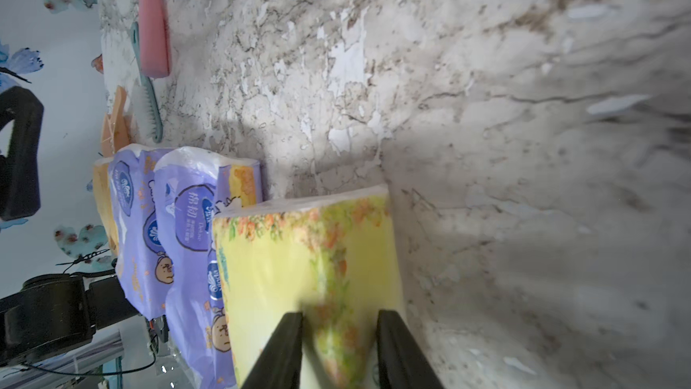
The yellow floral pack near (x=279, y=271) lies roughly 0.028 m from the fingertips.
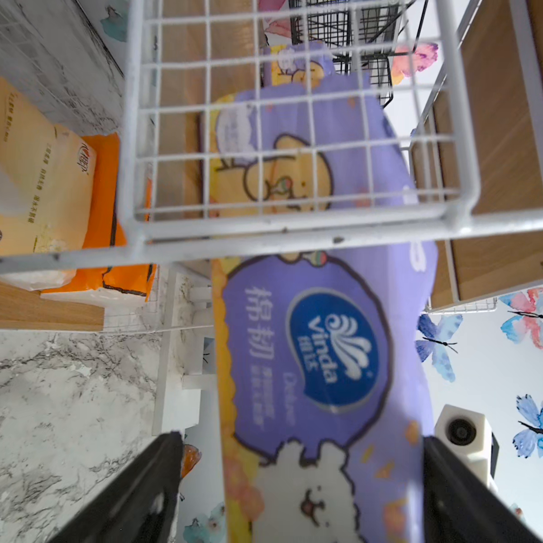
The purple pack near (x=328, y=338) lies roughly 0.042 m from the fingertips.
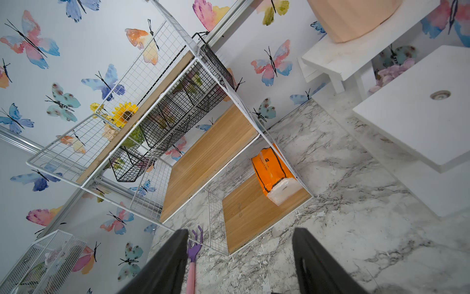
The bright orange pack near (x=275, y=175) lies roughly 0.357 m from the fingertips.
